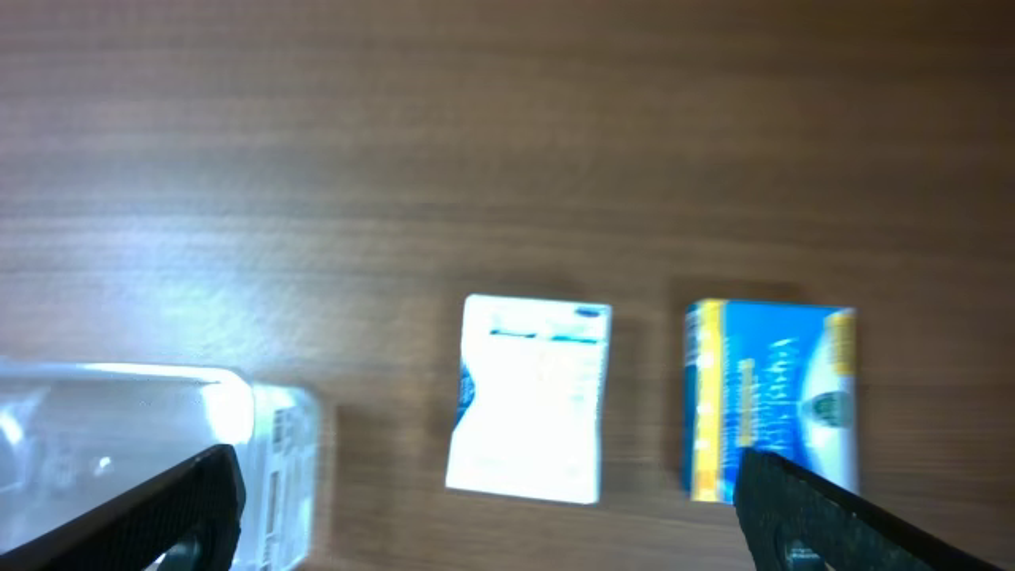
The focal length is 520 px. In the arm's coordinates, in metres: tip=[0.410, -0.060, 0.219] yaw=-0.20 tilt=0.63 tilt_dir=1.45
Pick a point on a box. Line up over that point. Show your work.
Box: at (769, 349)
Spot straight below the gripper: (524, 416)
Gap right in the image ≈ 0.137 m
Gap up in the image ≈ 0.036 m
Image right, in the arm's axes = (cos(yaw), sin(yaw)) = (cos(-0.20), sin(-0.20)) = (0.980, -0.199)
Image up, in the arm's axes = (-sin(yaw), cos(yaw)) = (0.199, 0.980)
Move = gap right × image right + gap up × image up = 0.137 × (0.980, -0.199) + 0.036 × (0.199, 0.980) = (0.141, 0.008) m
Goal = tip + move = (0.410, -0.060) + (0.141, 0.008) = (0.551, -0.052) m
Length of the move = √(0.141² + 0.008²) = 0.141 m
Already lined up (within 0.02 m)? 0.141 ≥ 0.02, so no
